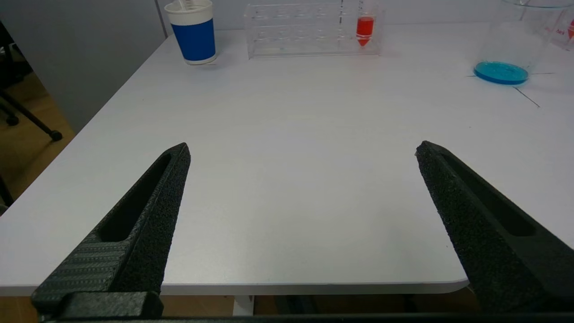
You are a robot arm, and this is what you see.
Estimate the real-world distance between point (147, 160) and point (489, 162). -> 37.2 cm.
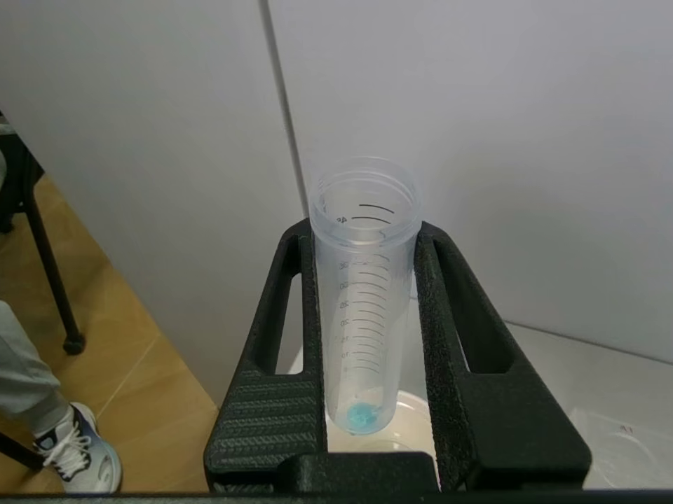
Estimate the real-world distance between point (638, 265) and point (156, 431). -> 117.5 cm.
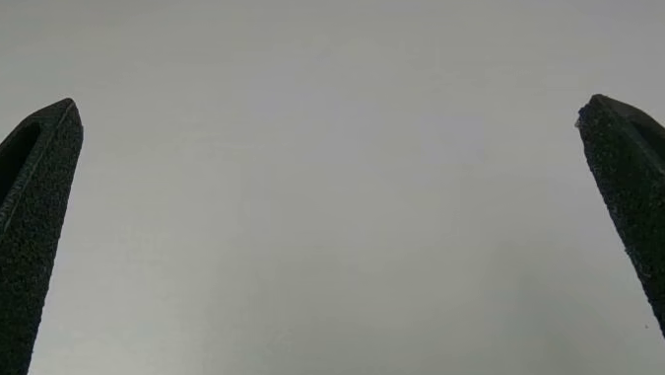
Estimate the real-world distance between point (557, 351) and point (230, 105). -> 19.4 cm.
